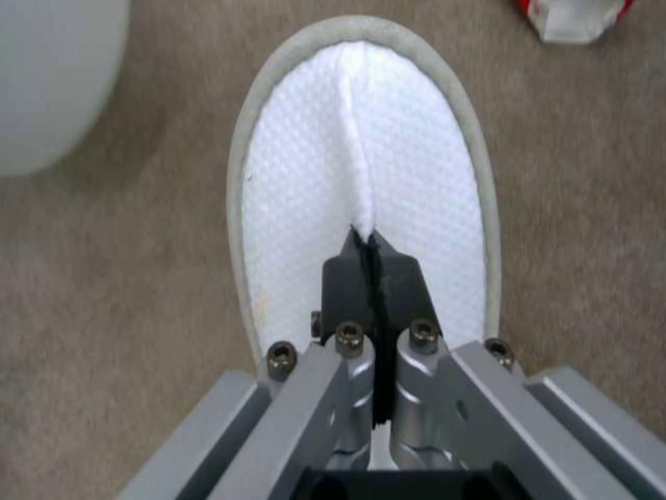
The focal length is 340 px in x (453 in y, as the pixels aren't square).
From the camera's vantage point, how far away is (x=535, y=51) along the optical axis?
0.42 metres

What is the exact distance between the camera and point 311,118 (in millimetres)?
140

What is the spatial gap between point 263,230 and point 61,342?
12.86 inches

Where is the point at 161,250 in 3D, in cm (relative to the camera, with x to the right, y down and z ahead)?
(-18.7, -0.1, 36.4)

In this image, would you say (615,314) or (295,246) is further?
(615,314)

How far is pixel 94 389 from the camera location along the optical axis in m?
0.34

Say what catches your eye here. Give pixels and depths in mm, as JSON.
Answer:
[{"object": "slipper", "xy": [305, 187], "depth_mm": 146}]

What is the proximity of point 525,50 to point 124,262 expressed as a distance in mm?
505

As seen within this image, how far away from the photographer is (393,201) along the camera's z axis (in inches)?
5.71

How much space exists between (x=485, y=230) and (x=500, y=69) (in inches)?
13.16

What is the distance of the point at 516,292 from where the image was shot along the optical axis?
37.2cm

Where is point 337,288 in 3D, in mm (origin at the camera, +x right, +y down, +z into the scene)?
(1, 9, 110)

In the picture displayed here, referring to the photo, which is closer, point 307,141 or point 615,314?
point 307,141

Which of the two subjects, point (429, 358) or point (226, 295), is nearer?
point (429, 358)

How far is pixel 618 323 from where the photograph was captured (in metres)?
0.37

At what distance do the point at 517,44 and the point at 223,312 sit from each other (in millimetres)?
426

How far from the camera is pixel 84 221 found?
1.193 feet

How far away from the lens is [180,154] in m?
0.38
